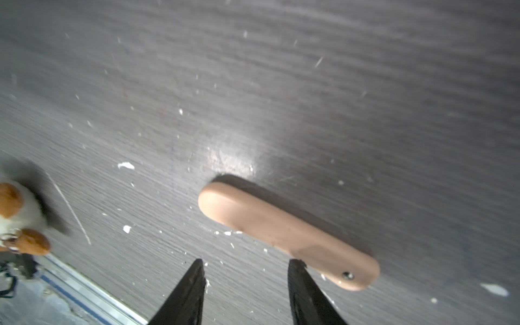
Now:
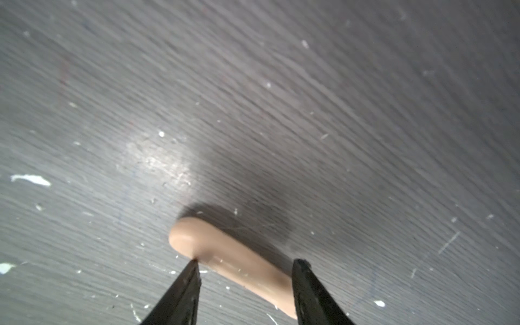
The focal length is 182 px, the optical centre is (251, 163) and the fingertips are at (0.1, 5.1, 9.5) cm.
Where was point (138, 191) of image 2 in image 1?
[178, 162]
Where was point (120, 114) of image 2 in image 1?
[155, 104]
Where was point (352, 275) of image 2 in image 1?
[422, 240]
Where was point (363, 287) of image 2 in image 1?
[450, 259]
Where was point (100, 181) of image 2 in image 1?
[156, 159]
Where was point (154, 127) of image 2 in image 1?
[175, 107]
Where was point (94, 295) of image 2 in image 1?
[172, 252]
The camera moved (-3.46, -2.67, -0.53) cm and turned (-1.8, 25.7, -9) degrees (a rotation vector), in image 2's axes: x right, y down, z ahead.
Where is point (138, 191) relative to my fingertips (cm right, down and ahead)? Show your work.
Same point in image 1: (178, 162)
Lens distortion: small
With the camera's turn undone = (178, 162) rotated by (1.8, -25.7, 9) degrees = (54, 131)
Shift in x = 54 - 138 = -84 px
Pixels from centre = 54 - 251 = -197 px
Depth = (focal length × move right - pixels from centre × move ahead) / shift = (182 × (-3.46) - (-197) × (-0.53)) / (-84) = (-629.72 - 104.41) / (-84) = -734.13 / (-84) = 8.7 cm
Right of the camera = (x - centre x) × depth / focal length = (138 - 251) × 8.7 / 182 = -5.4 cm
Down from the camera = (y - centre y) × depth / focal length = (191 - 163) × 8.7 / 182 = 1.3 cm
Offset = (right, down, depth) - fingertips = (-5.4, 1.3, 8.7) - (0.1, 5.1, 9.5) = (-5.5, -3.8, -0.8) cm
Would the fingertips close on that exact spot? no
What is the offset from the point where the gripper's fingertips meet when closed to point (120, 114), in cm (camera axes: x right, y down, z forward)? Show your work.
Same point in image 1: (155, 104)
Lens distortion: small
With the camera's turn undone = (155, 104) rotated by (1.8, -25.7, 9) degrees = (22, 38)
Shift in x = 22 - 120 = -98 px
Pixels from centre = 22 - 251 = -229 px
Depth = (focal length × move right - pixels from centre × move ahead) / shift = (182 × (-3.46) - (-229) × (-0.53)) / (-98) = (-629.72 - 121.37) / (-98) = -751.09 / (-98) = 7.7 cm
Right of the camera = (x - centre x) × depth / focal length = (120 - 251) × 7.7 / 182 = -5.5 cm
Down from the camera = (y - centre y) × depth / focal length = (114 - 163) × 7.7 / 182 = -2.1 cm
Offset = (right, down, depth) - fingertips = (-5.5, -2.1, 7.7) - (0.1, 5.1, 9.5) = (-5.6, -7.2, -1.8) cm
Would the fingertips close on that exact spot? no
